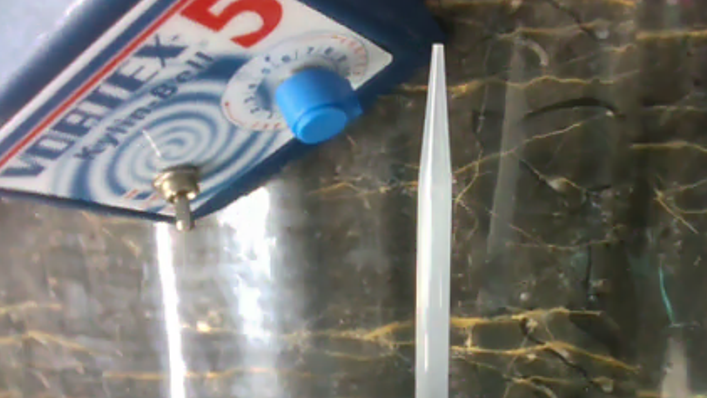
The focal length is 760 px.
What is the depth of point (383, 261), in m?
0.328
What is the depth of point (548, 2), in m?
0.283
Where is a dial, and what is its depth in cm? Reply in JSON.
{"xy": [331, 51], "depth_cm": 23.4}
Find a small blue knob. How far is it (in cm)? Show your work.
Position in the image: (316, 99)
Edge pixels: (302, 71), (334, 134)
Span in the image = sqrt((334 - 302)**2 + (134 - 71)**2) = 71 px
Physical span ~ 2.1 cm
Distance = focal length * physical span / span in the image = 760 * 2.1 / 71 = 22.5 cm
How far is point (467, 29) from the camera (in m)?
0.292
